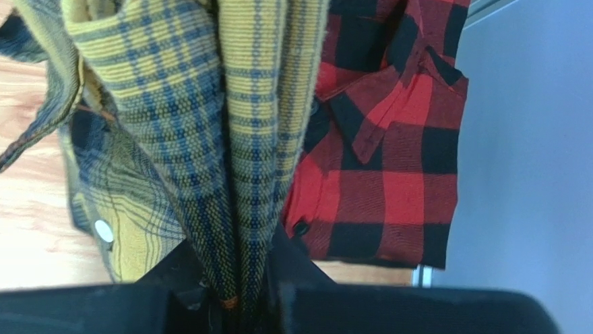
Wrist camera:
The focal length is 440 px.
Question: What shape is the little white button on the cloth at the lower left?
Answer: Round

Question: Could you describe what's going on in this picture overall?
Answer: A dark gripper at the bottom edge is holding up a bunched piece of yellow and blue plaid fabric. Behind it lies a red and black checked garment with a collar, on a light wood-look surface. A plain pale blue surface fills the right side.

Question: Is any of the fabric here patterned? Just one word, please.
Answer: Yes

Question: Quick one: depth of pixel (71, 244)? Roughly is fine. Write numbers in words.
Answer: Three hundred sixty-five millimetres

